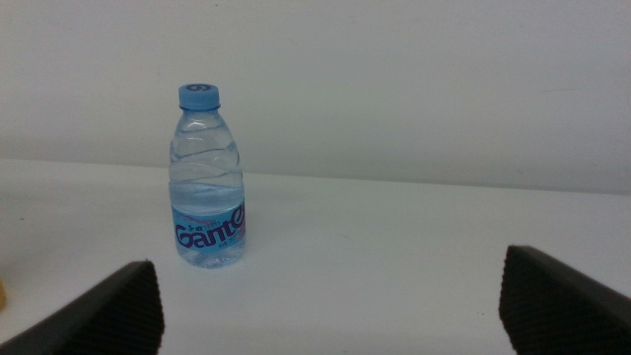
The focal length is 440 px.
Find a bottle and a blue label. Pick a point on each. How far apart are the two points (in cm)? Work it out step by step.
Bottle: pixel (207, 195), depth ≈ 39.5 cm
Blue label: pixel (207, 233), depth ≈ 40.7 cm
Gap across the image ≈ 3.5 cm
Depth gap = 40.7 - 39.5 = 1.2 cm
Distance = sqrt(gap across the image^2 + depth gap^2) = sqrt(3.5^2 + 1.2^2) = 3.7 cm
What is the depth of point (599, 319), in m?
0.083
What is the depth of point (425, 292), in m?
0.413
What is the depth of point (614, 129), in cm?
61.3
